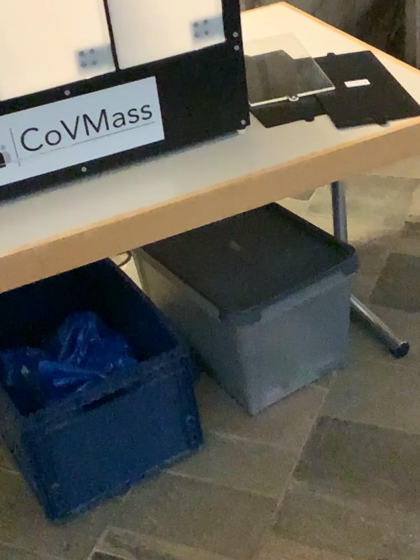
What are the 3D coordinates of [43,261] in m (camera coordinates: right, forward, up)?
(-0.29, 1.55, 0.03)

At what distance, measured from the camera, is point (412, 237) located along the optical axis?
274 centimetres

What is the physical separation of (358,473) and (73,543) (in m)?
0.64

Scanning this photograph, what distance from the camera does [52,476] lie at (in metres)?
1.91

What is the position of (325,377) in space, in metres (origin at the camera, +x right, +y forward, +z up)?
(0.29, 2.25, -0.25)

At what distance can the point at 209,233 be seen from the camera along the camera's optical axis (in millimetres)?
2186

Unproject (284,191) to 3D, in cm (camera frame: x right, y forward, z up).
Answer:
(14, 170, 17)

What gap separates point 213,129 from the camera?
176cm

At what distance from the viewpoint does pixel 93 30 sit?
156 centimetres

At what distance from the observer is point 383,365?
2.27 meters

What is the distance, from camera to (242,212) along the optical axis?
7.16 feet

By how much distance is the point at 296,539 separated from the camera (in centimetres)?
184

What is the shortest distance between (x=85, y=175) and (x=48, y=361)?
26.4 inches

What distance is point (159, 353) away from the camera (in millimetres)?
2066
